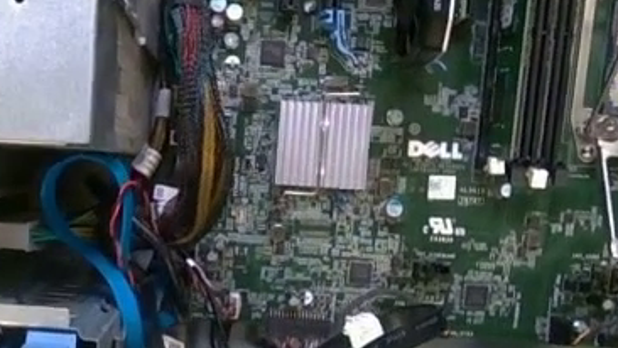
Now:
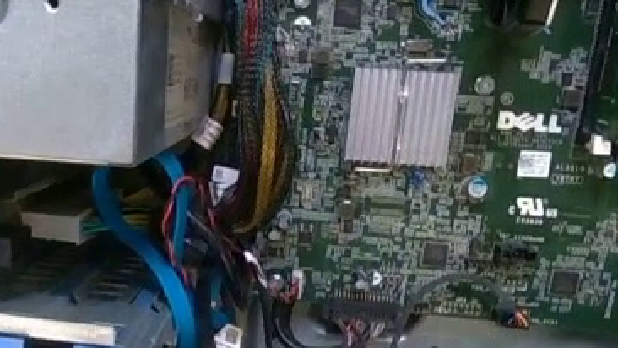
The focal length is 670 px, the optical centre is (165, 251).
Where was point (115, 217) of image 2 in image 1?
[63, 227]
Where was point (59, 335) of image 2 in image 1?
[14, 320]
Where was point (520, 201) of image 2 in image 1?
[432, 221]
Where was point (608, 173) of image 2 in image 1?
[505, 193]
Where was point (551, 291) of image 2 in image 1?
[465, 304]
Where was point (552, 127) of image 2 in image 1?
[455, 154]
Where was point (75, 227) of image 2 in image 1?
[24, 234]
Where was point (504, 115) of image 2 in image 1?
[412, 144]
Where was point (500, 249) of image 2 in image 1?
[418, 265]
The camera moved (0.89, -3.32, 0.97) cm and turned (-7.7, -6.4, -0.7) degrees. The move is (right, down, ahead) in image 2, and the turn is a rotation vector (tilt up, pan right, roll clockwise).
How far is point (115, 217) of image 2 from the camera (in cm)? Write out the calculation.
Match in image 1: (63, 227)
Lens distortion: small
With the camera's turn undone = (63, 227) rotated by (7.7, 6.4, 0.7) degrees = (139, 136)
Shift in y = 136 − 217 = -81 px
Pixels from centre = 136 − 251 = -115 px
Depth = (focal length × move down − pixels from centre × move ahead) ÷ shift = (670 × (-3.32) − (-115) × 0.97) ÷ (-81) = (-2224.4 − (-111.55)) ÷ (-81) = -2112.85 ÷ (-81) = 26.1 cm
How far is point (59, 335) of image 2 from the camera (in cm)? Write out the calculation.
Match in image 1: (14, 320)
Lens distortion: small
With the camera's turn undone = (14, 320) rotated by (7.7, 6.4, 0.7) degrees = (91, 228)
Shift in y = 228 − 335 = -107 px
Pixels from centre = 228 − 251 = -23 px
Depth = (focal length × move down − pixels from centre × move ahead) ÷ shift = (670 × (-3.32) − (-23) × 0.97) ÷ (-107) = (-2224.4 − (-22.31)) ÷ (-107) = -2202.09 ÷ (-107) = 20.6 cm
